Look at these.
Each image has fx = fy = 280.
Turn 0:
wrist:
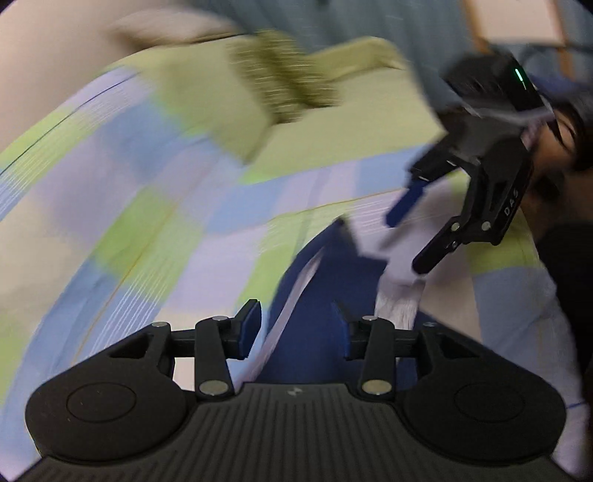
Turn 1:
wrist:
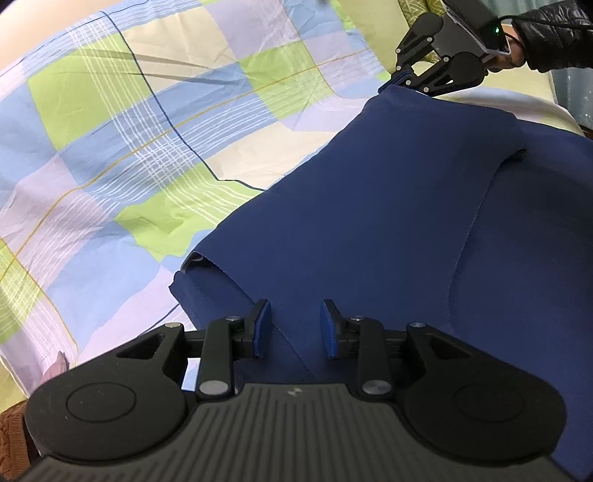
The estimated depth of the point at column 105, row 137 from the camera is 32 centimeters.
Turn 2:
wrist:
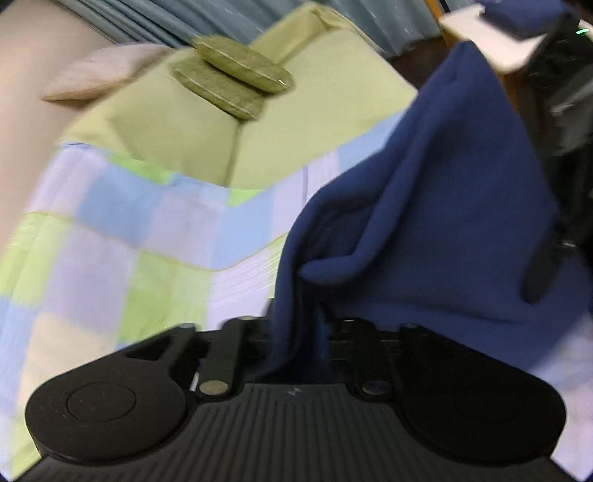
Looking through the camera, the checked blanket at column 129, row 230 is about 47 centimeters away.
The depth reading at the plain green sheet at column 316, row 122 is 63 centimeters.
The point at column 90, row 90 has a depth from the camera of 64 centimeters.
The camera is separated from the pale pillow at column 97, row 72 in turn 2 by 64 centimeters.
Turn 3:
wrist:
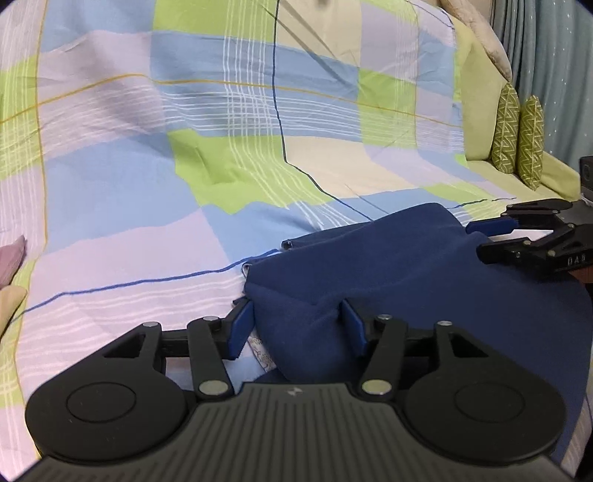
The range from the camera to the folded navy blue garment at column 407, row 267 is 17 centimeters.
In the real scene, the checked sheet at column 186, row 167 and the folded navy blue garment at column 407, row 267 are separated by 26 centimeters, point to point.
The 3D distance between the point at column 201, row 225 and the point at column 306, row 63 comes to 31 centimeters.
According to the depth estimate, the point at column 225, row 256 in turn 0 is 43 centimeters from the camera.
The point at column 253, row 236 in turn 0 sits 43 centimeters from the camera.
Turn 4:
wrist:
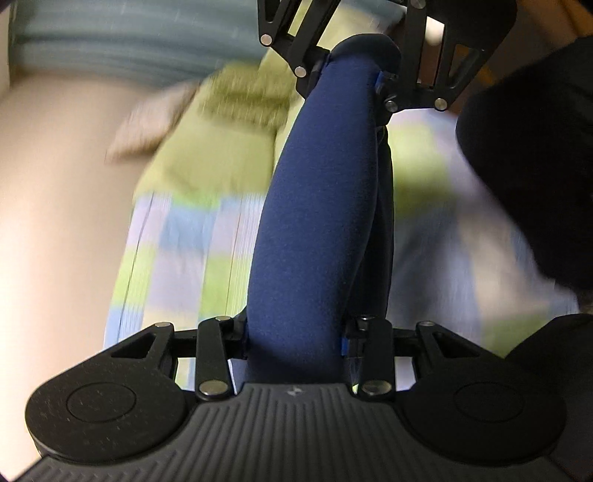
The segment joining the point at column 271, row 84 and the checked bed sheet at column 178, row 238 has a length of 72 centimeters.
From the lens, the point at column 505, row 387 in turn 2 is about 5 centimeters away.
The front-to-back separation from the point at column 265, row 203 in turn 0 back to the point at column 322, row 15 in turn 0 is 60 centimeters.
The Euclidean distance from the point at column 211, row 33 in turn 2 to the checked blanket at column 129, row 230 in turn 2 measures 119 centimeters.
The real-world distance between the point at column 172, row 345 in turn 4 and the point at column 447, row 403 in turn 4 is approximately 9 centimeters.
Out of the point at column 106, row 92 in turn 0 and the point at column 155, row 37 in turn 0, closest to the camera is the point at column 106, row 92 in turn 0.
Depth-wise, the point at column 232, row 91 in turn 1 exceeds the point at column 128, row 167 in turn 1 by 10 centimeters.
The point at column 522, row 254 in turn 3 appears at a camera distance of 18 centimeters.
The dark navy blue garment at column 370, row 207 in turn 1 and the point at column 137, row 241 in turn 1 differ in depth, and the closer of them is the dark navy blue garment at column 370, row 207 in turn 1.
